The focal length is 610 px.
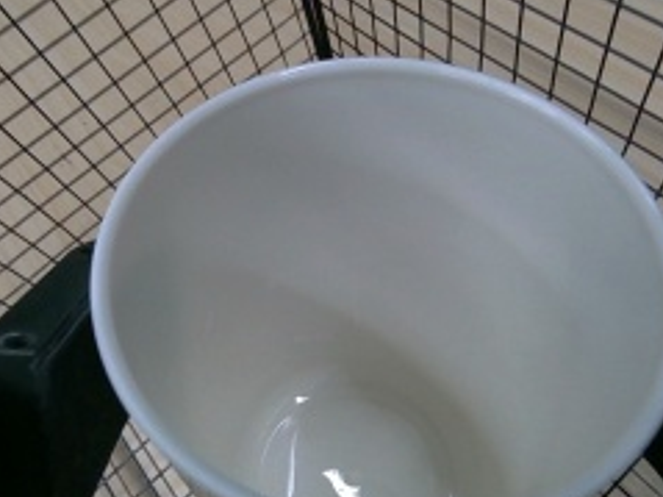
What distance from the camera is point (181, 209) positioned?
3.12 inches

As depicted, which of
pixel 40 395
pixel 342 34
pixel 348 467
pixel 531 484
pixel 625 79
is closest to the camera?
pixel 40 395

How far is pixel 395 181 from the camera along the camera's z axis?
94mm

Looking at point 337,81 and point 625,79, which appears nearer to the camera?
point 337,81

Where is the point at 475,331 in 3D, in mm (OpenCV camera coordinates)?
(24, 14, 102)

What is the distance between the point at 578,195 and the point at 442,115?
0.021 meters

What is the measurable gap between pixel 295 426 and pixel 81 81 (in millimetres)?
269

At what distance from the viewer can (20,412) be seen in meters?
0.062

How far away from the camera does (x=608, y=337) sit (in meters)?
0.076

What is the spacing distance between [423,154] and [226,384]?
0.048m

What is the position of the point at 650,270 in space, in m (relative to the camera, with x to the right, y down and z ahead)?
(0.035, 0.002, 0.068)

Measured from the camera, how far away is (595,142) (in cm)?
7.2

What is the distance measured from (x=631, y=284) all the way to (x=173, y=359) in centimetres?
5.7

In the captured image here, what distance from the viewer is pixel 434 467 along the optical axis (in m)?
0.120

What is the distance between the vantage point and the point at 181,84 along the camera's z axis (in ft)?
1.009

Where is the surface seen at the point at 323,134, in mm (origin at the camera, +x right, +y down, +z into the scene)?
(-1, -17, 87)

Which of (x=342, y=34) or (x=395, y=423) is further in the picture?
(x=342, y=34)

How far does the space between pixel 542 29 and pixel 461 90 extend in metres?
0.232

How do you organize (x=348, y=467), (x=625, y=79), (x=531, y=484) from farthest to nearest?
1. (x=625, y=79)
2. (x=348, y=467)
3. (x=531, y=484)

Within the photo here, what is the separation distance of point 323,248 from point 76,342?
45 millimetres

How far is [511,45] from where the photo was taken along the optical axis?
0.280m

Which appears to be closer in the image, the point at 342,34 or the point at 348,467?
the point at 348,467

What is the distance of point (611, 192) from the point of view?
0.072 m
